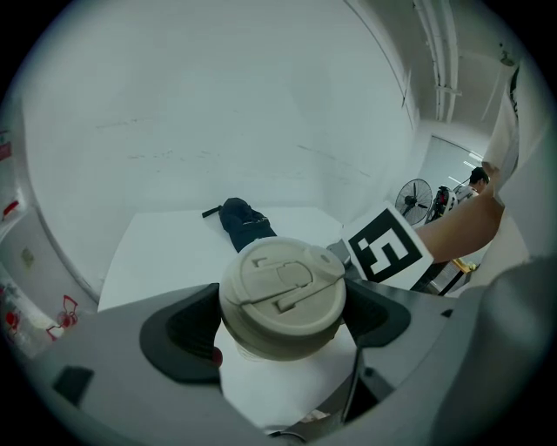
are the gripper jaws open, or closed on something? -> closed on something
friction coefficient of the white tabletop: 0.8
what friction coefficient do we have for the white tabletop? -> The white tabletop's friction coefficient is 0.8.
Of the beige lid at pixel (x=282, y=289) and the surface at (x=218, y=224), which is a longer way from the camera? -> the surface at (x=218, y=224)
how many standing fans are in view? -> one
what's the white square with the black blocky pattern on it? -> It's a fiducial marker tag.
